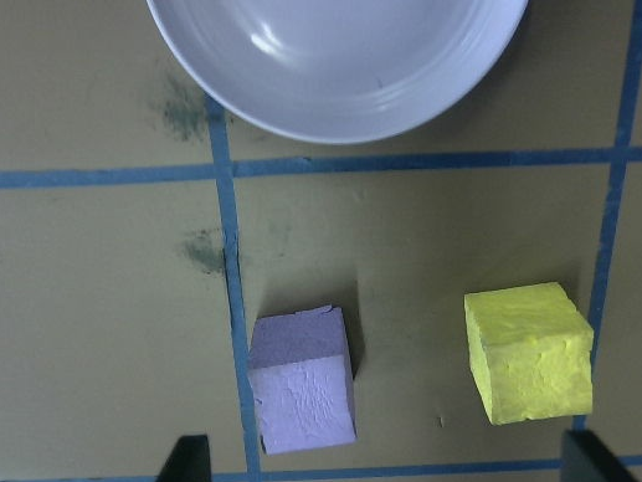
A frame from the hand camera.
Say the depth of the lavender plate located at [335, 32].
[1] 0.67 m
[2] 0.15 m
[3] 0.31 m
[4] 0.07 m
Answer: [3] 0.31 m
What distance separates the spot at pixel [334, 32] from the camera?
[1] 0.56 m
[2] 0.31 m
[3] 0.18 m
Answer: [2] 0.31 m
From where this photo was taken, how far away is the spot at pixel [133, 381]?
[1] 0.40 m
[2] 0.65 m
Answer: [1] 0.40 m
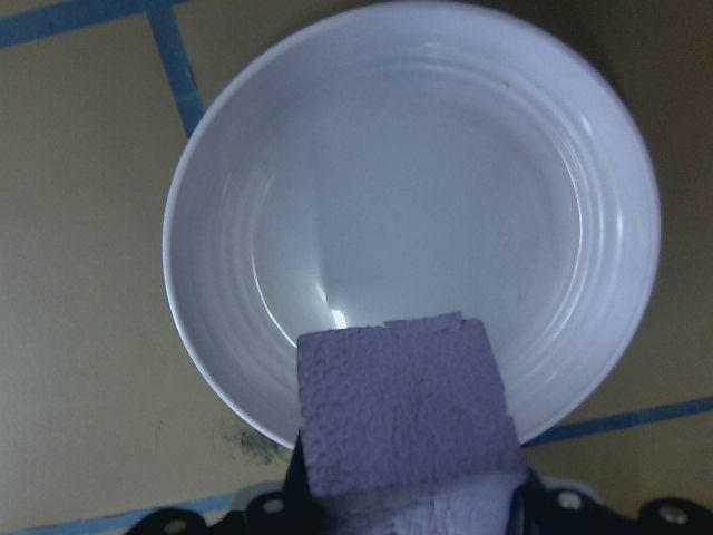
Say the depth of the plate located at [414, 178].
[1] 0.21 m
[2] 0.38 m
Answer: [1] 0.21 m
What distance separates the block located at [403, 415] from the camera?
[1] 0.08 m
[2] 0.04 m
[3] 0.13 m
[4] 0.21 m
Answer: [3] 0.13 m
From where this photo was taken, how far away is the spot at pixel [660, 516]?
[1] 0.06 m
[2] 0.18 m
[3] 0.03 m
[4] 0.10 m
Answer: [4] 0.10 m
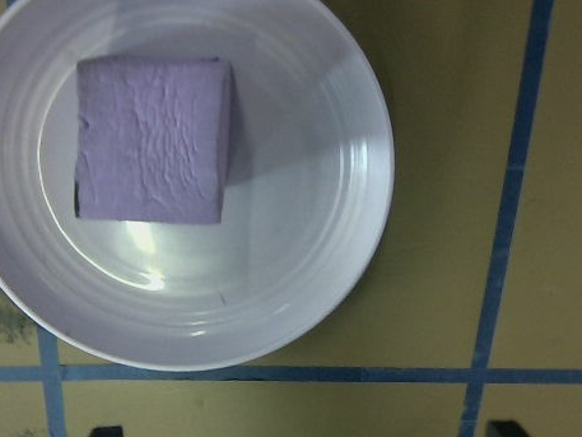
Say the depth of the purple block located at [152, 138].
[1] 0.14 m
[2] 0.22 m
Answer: [2] 0.22 m
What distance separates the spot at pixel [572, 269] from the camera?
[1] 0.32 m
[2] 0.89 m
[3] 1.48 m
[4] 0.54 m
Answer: [1] 0.32 m
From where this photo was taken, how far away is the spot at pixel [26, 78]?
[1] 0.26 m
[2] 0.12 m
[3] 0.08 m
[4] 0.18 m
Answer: [1] 0.26 m
